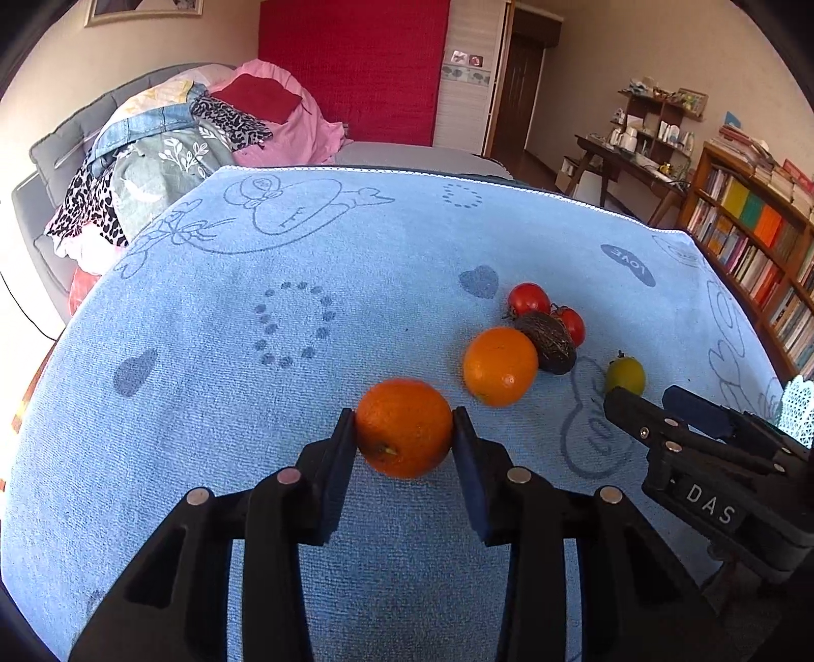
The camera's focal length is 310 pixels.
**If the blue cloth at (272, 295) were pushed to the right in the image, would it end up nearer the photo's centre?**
yes

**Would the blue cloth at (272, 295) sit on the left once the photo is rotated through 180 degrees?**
no

